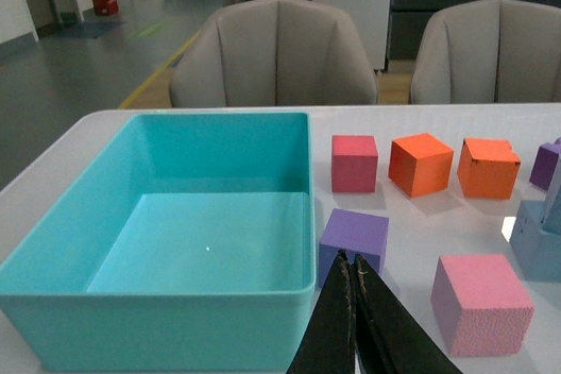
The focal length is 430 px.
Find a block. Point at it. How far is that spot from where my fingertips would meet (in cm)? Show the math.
Where the fingertips would meet: pixel (337, 252), depth ≈ 10.2 cm
Block: pixel (482, 305), depth ≈ 32.9 cm
Ahead = object depth − fingertip depth = 32.9 − 10.2 = 22.7 cm
Right of the fingertips ≈ 13.4 cm
Down from the fingertips ≈ 8.9 cm
Total distance = √(ahead² + right² + down²) = √(22.7² + 13.4² + 8.9²) = 27.8 cm
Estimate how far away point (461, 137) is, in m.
0.725
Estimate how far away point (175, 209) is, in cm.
55.0
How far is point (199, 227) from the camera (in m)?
0.517
